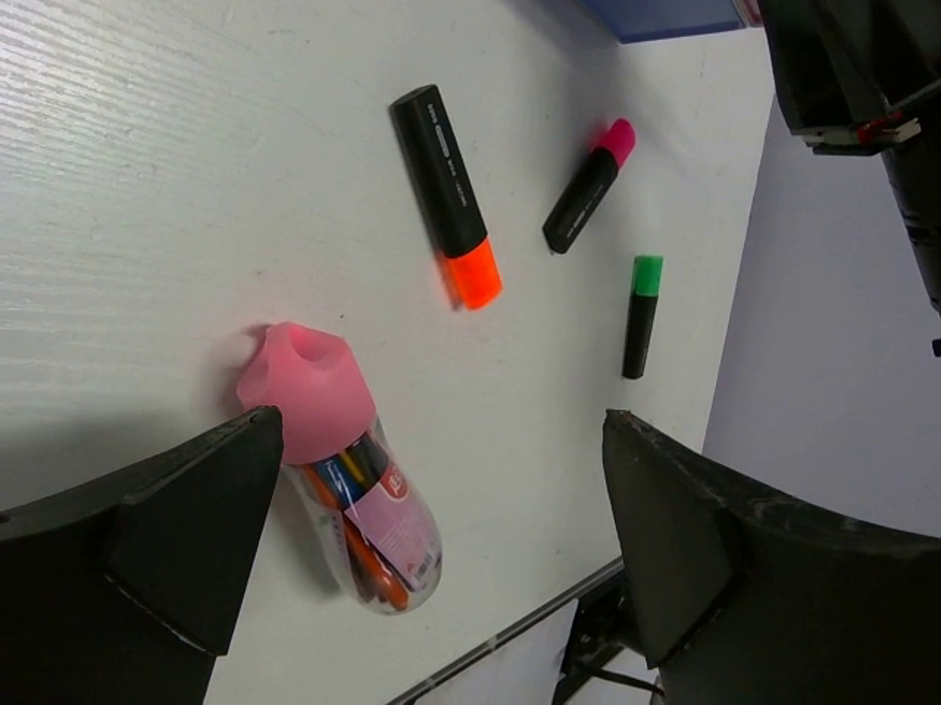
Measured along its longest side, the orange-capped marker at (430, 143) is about eleven centimetres.
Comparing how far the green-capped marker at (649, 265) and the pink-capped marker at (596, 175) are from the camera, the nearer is the pink-capped marker.
